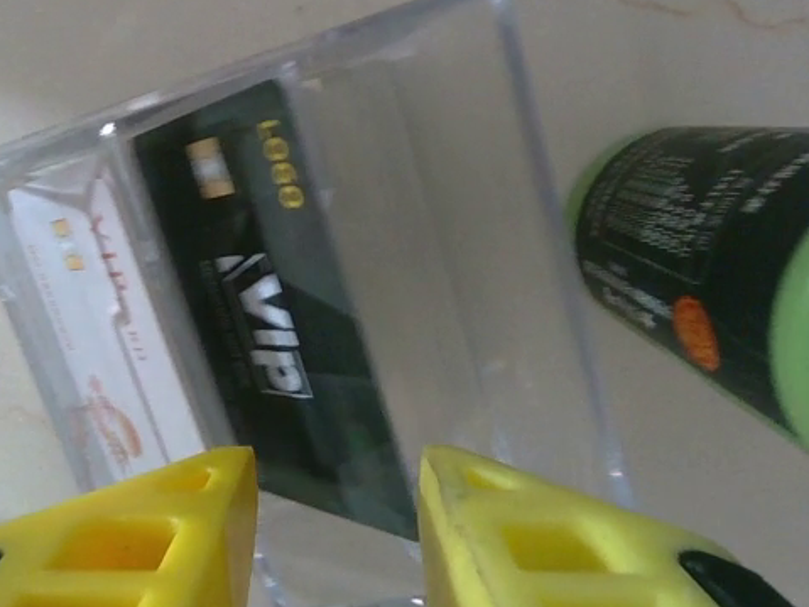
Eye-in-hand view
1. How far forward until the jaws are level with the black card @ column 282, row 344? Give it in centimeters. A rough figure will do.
approximately 3cm
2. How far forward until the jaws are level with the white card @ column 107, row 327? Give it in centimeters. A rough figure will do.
approximately 4cm
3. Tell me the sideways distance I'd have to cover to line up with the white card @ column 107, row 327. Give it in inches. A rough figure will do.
left: 2in
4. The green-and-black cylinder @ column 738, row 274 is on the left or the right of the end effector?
right
